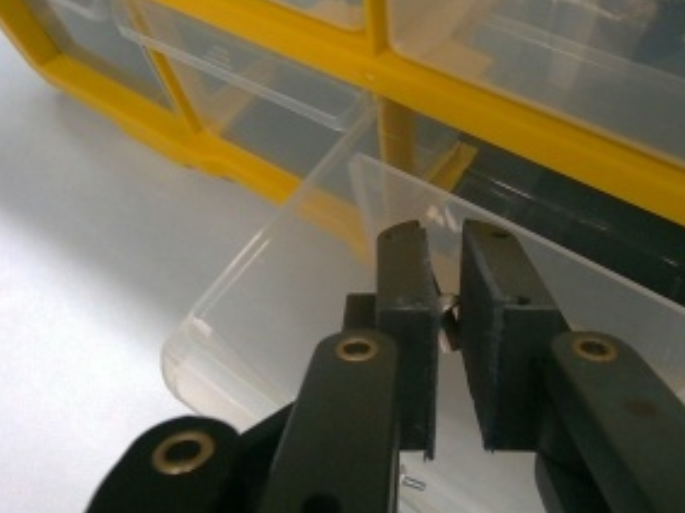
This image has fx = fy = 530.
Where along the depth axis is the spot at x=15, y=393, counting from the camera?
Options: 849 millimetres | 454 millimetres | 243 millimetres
243 millimetres
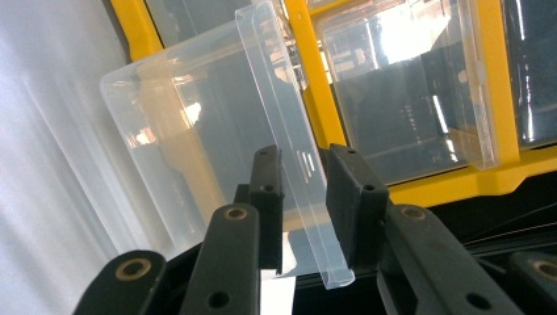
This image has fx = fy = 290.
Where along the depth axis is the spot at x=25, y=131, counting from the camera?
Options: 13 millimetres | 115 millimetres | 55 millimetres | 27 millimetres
115 millimetres
